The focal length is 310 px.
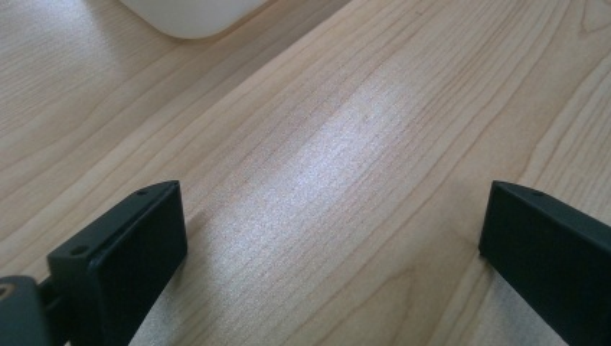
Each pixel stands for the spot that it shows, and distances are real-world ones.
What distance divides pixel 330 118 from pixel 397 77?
36 millimetres

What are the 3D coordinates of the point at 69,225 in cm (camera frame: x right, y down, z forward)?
(-7.9, 1.7, 10.4)

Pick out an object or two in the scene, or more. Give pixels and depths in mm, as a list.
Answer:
- bin [188, 16]: 120 mm

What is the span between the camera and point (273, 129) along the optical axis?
120 millimetres

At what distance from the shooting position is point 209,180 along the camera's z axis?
4.36 inches

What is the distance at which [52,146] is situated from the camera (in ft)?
0.386

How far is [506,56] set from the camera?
0.448 ft

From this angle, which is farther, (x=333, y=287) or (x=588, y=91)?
(x=588, y=91)

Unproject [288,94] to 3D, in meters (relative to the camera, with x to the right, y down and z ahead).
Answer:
(-0.007, -0.032, 0.128)

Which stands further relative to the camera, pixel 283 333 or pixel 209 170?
pixel 209 170

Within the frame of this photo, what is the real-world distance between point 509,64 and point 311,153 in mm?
97

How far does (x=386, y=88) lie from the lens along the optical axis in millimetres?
129

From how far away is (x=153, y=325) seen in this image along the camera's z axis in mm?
90

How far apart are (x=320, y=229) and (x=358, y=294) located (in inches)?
0.89

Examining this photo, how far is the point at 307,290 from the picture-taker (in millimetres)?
94

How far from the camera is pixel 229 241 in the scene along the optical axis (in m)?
0.101

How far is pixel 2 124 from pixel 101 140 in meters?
0.042

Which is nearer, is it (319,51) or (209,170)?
(209,170)
